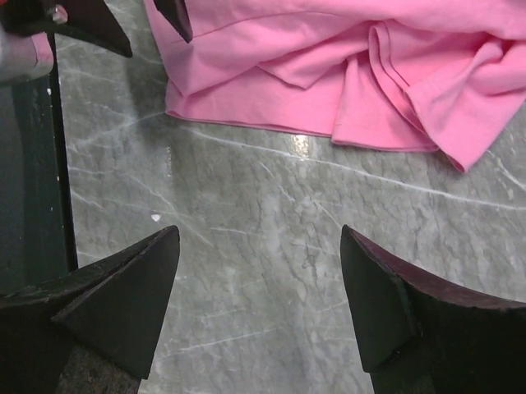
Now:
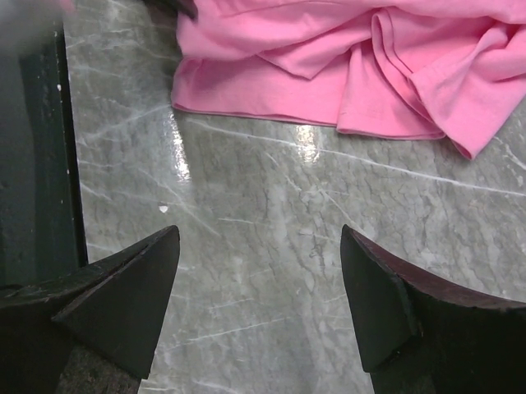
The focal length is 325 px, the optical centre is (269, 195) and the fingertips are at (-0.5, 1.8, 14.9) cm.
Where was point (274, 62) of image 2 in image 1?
[269, 71]
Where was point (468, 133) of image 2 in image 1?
[462, 146]
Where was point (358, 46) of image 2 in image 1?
[355, 57]
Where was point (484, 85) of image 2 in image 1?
[478, 99]
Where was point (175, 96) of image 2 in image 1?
[169, 103]
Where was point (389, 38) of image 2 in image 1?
[386, 51]
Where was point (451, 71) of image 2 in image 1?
[447, 85]
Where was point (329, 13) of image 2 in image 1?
[327, 24]
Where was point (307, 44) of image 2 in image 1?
[304, 54]
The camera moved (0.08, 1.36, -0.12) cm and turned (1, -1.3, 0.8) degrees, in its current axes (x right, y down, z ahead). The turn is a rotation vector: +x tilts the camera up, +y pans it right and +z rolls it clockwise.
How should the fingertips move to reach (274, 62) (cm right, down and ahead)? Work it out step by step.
Match in image 1: (269, 71)
Lens distortion: small
With the camera's turn undone = (269, 71) rotated by (-1, 1.3, -0.8) degrees = (275, 77)
Disparity in y = 77 - 62 = 15 px
Pixels from centre = 77 - 195 = -118 px
Depth = (focal length * move down - pixels from centre * move ahead) / disparity = (325 * 1.36 - (-118) * (-0.12)) / 15 = (442 - 14.16) / 15 = 427.84 / 15 = 28.5 cm
Right of the camera = (x - centre x) * depth / focal length = (274 - 269) * 28.5 / 325 = 0.4 cm
Down from the camera = (y - centre y) * depth / focal length = (62 - 195) * 28.5 / 325 = -11.7 cm
Offset = (right, down, depth) - fingertips = (0.4, -11.7, 28.5) - (-0.5, 1.8, 14.9) = (0.9, -13.5, 13.6) cm
If I closed now, would that point be between the fingertips? no
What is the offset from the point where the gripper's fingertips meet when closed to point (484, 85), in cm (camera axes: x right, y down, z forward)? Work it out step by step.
Match in image 1: (478, 99)
Lens distortion: small
With the camera's turn undone = (478, 99) rotated by (-1, 1.3, -0.8) degrees = (486, 101)
Disparity in y = 101 - 85 = 16 px
Pixels from centre = 101 - 195 = -94 px
Depth = (focal length * move down - pixels from centre * move ahead) / disparity = (325 * 1.36 - (-94) * (-0.12)) / 16 = (442 - 11.28) / 16 = 430.72 / 16 = 26.9 cm
Right of the camera ≈ 18.1 cm
Down from the camera ≈ -9.2 cm
Offset = (right, down, depth) - fingertips = (18.1, -9.2, 26.9) - (-0.5, 1.8, 14.9) = (18.6, -11.0, 12.0) cm
If I closed now, would that point be between the fingertips? no
